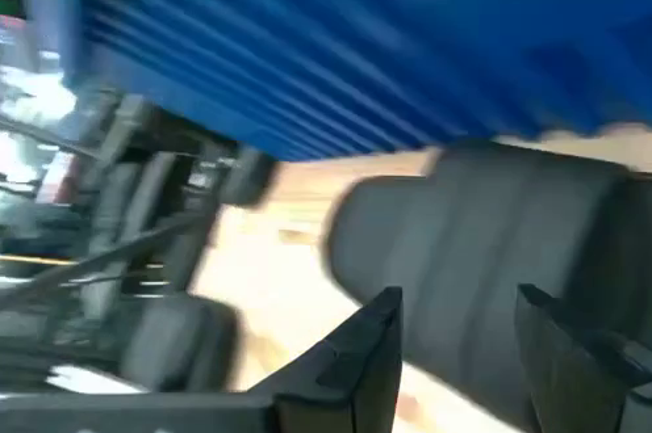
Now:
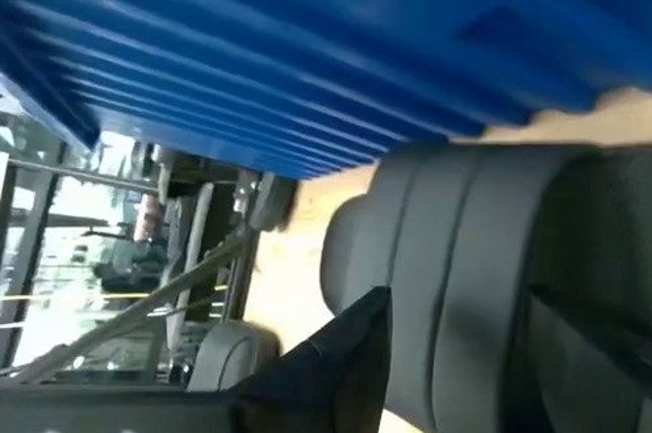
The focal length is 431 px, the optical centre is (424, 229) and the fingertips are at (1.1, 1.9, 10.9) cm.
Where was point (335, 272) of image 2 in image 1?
[347, 253]
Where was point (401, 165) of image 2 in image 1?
[458, 159]
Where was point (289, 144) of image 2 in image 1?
[295, 122]
